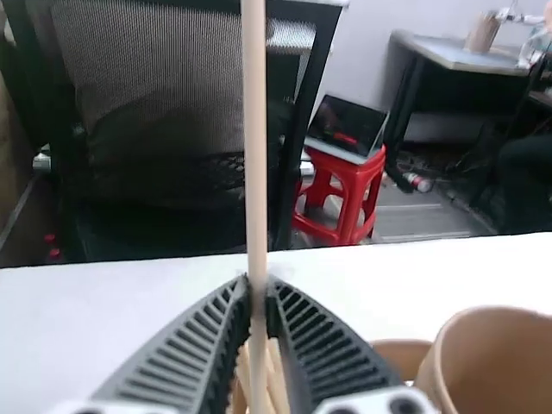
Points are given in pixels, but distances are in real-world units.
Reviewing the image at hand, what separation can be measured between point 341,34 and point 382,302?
1571 millimetres

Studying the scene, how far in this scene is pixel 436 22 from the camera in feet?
5.78

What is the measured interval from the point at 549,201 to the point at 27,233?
170.3 cm

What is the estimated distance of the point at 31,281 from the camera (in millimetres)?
377

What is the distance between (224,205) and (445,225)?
3.783 ft

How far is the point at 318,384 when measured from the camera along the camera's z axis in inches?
3.33

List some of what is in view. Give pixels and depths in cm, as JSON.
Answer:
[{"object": "single chopstick", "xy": [256, 130], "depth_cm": 11.3}]

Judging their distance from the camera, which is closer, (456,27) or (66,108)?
(66,108)

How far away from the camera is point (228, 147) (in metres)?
0.73

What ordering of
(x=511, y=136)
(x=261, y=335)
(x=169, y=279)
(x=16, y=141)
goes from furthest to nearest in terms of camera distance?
(x=511, y=136)
(x=16, y=141)
(x=169, y=279)
(x=261, y=335)

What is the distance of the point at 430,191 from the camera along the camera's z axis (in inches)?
72.06

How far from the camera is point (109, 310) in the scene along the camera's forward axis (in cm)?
36.2

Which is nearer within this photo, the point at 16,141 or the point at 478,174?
the point at 16,141

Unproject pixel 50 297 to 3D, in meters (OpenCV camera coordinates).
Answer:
(-0.212, 0.084, 0.368)

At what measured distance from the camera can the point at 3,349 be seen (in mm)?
323

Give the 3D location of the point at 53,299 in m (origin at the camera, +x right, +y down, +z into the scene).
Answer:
(-0.207, 0.086, 0.366)

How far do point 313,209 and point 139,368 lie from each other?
1.48 meters

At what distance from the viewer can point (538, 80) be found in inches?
58.34
